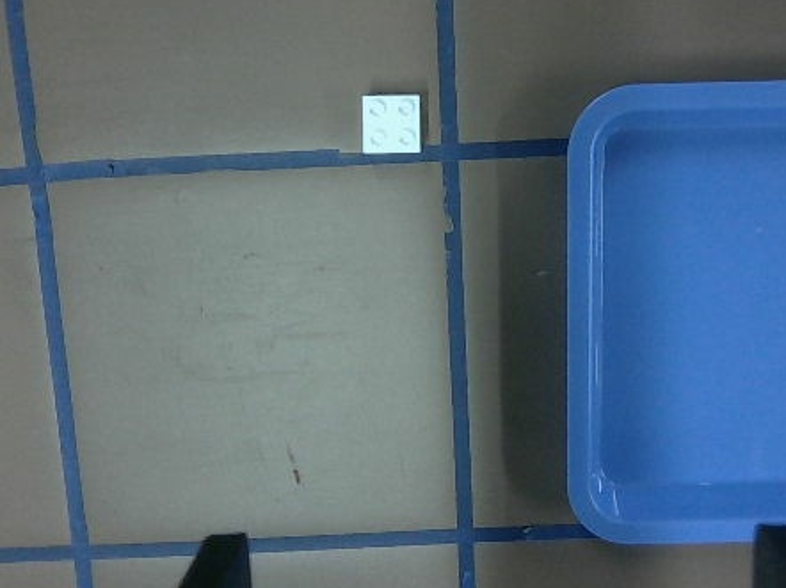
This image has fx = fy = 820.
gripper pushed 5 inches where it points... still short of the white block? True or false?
true
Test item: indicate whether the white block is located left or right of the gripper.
Left.
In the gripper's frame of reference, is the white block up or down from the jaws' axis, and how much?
Approximately 3.9 inches up.
